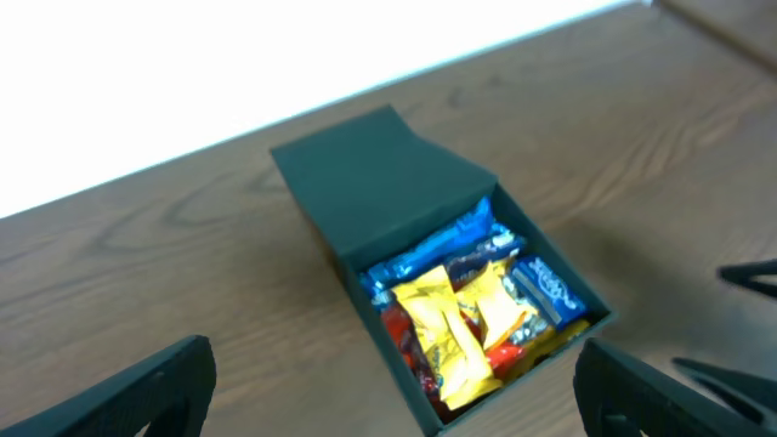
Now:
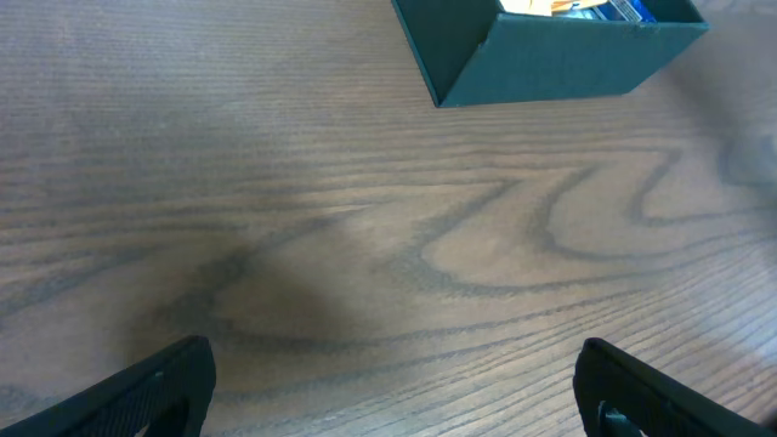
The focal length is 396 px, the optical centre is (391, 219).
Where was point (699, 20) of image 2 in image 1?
[611, 311]
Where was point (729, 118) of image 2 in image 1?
[694, 306]
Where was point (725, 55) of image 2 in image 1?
[679, 227]
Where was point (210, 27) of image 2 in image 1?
out of view
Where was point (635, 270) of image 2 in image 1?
out of view
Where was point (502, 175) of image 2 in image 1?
out of view
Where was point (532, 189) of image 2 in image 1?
out of view
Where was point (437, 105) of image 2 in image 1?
out of view
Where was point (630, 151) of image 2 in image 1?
hidden
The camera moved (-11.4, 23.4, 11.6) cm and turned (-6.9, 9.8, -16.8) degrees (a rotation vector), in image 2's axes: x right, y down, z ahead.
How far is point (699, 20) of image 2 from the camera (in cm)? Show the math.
Match in image 1: (611, 311)
Lens distortion: small
Without the rotation = (611, 311) rotated by (6.9, -9.8, 16.8) degrees = (501, 302)
Shift in y = 302 - 20 = 282 px
Pixels from centre = 302 - 219 = 83 px
Depth = (focal length * move down - pixels from centre * move ahead) / shift = (396 * 23.4 - 83 * 11.6) / 282 = (9266.4 - 962.8) / 282 = 8303.6 / 282 = 29.4 cm
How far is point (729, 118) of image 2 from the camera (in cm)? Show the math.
Match in image 1: (694, 306)
Lens distortion: small
Without the rotation = (694, 306) rotated by (6.9, -9.8, 16.8) degrees = (567, 316)
Shift in y = 316 - 118 = 198 px
Pixels from centre = 316 - 219 = 97 px
Depth = (focal length * move down - pixels from centre * move ahead) / shift = (396 * 23.4 - 97 * 11.6) / 198 = (9266.4 - 1125.2) / 198 = 8141.2 / 198 = 41.1 cm
